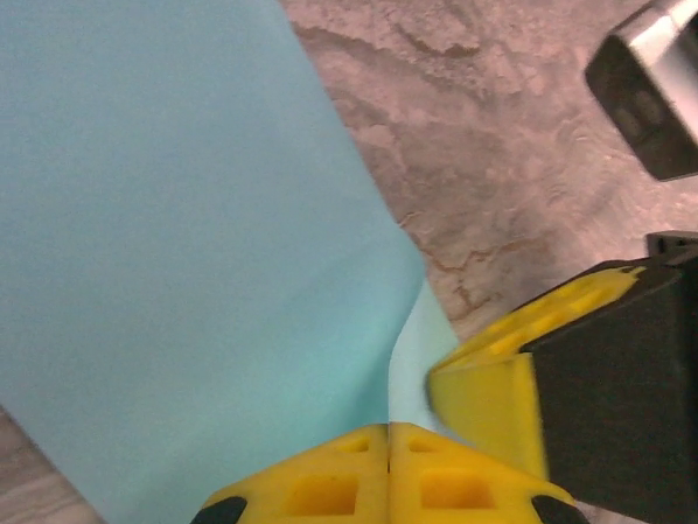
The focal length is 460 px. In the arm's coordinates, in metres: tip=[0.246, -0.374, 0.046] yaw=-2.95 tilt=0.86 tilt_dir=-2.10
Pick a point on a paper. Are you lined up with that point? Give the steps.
Paper: at (214, 278)
Where the gripper would land, going straight down: (315, 431)
Gap right in the picture ≈ -0.028 m
Gap up in the picture ≈ 0.036 m
Picture right, in the arm's axes = (cos(yaw), sin(yaw)) = (cos(-2.95), sin(-2.95)) = (-0.982, -0.190)
Picture up, in the arm's axes = (-sin(yaw), cos(yaw)) = (0.190, -0.982)
Move = gap right · picture right + gap up · picture up = -0.028 · (-0.982, -0.190) + 0.036 · (0.190, -0.982) = (0.034, -0.030) m
Target = tip + move = (0.246, -0.374) + (0.034, -0.030) = (0.280, -0.404) m
Length of the move = √(0.034² + (-0.030)²) = 0.045 m
Lined up (within 0.02 m)? 0.045 ≥ 0.02, so no
